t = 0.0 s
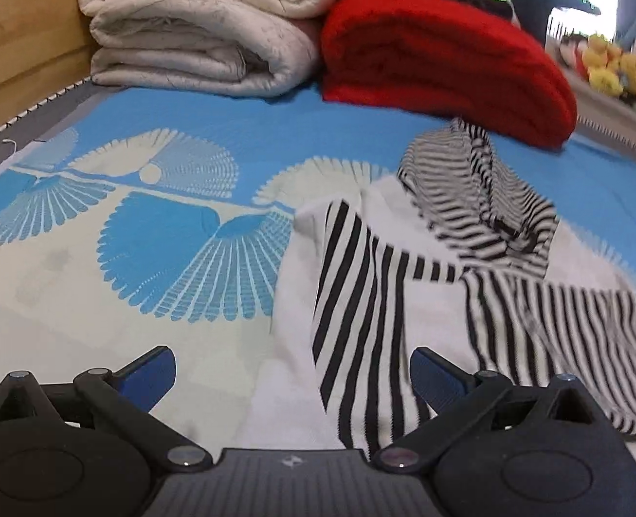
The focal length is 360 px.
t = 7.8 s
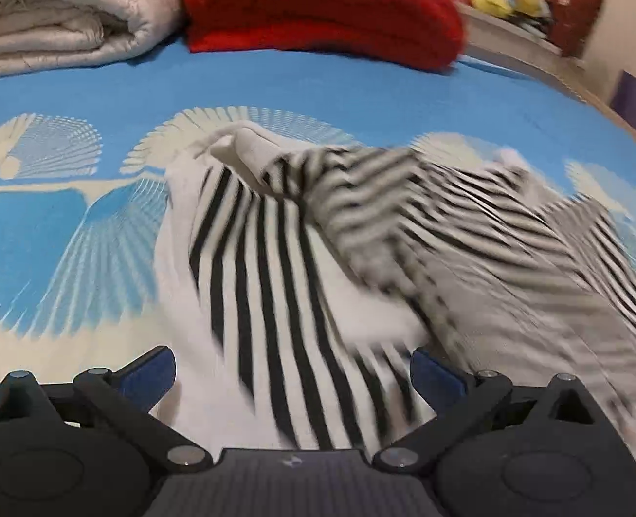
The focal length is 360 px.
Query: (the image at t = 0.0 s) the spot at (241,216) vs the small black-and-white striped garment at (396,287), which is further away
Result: The spot at (241,216)
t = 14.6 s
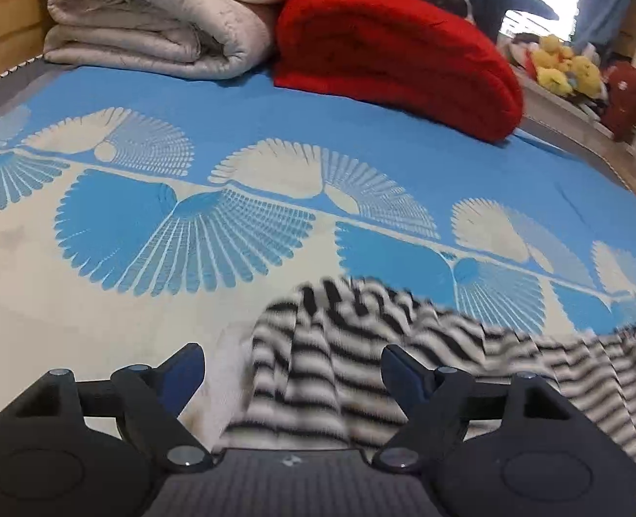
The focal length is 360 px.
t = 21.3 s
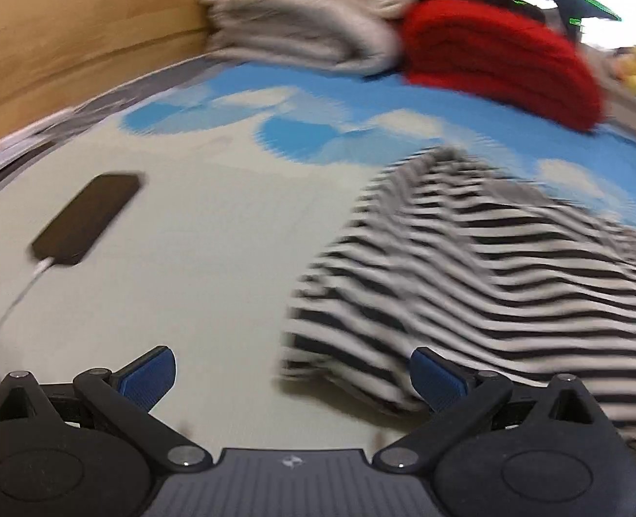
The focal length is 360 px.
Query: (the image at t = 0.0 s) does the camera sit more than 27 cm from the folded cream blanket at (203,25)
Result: Yes
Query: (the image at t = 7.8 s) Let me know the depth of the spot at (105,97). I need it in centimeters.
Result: 41.8 cm
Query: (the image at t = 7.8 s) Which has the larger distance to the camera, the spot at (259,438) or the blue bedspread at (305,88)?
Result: The blue bedspread at (305,88)
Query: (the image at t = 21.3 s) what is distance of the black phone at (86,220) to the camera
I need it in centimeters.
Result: 35.9 cm
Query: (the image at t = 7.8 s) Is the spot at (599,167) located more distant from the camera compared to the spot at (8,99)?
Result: Yes
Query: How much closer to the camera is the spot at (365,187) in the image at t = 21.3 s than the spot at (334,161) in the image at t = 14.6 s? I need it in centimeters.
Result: 7.4 cm
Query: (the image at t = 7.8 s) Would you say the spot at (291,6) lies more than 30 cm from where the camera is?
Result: Yes
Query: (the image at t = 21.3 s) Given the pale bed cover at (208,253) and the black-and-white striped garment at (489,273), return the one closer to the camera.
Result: The black-and-white striped garment
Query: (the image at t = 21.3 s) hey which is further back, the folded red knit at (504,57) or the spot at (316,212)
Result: The folded red knit at (504,57)
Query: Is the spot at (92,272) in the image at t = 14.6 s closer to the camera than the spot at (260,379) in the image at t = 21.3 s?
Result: No
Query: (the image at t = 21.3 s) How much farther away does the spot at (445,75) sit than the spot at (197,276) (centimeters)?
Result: 52.8 cm
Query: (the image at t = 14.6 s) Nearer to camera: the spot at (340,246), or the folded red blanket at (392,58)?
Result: The spot at (340,246)
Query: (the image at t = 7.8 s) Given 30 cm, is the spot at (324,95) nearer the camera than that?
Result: No
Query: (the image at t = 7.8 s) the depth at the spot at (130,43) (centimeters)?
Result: 49.7 cm
